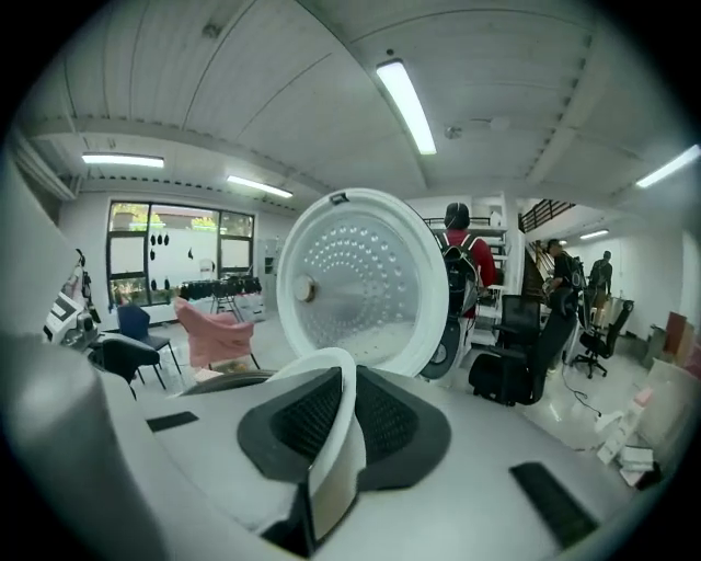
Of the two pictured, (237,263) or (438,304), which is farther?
(237,263)

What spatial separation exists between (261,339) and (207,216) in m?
3.173

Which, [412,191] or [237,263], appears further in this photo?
[237,263]

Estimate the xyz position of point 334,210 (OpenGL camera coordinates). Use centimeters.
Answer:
(-2.2, 10.2, -21.3)

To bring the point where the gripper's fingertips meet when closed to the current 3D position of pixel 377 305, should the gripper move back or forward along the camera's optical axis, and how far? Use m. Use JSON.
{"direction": "forward", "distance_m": 0.085}

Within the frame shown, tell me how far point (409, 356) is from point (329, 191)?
377.2cm

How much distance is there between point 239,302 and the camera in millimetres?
3000

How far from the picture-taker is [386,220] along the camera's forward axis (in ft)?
0.569

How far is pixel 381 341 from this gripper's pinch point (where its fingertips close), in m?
0.095

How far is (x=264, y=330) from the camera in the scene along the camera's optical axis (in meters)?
2.725

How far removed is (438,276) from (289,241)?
227 mm

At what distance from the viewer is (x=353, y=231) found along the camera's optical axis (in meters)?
0.206

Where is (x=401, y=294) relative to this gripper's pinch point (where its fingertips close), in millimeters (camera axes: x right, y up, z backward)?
(62, 44, -67)

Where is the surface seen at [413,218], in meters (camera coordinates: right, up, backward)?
(0.061, 0.066, -0.149)

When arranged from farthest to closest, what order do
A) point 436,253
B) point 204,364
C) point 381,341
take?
point 204,364
point 381,341
point 436,253

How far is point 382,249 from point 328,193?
366.9 cm

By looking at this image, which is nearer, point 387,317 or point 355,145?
point 387,317

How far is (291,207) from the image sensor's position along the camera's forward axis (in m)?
4.467

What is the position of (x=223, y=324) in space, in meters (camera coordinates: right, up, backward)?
(-1.174, -0.363, -1.295)

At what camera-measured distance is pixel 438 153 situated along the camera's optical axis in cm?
184.4

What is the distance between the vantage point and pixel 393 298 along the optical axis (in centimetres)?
17.9

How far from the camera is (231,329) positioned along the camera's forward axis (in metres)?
1.305

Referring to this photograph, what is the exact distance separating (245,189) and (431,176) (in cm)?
381.7

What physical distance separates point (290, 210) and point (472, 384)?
17.764ft

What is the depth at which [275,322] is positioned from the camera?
3.159 m

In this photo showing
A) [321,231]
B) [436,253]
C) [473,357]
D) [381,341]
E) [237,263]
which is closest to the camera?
[436,253]

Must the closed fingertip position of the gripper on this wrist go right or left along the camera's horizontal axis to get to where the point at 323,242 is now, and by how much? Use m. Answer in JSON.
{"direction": "left", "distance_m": 0.032}
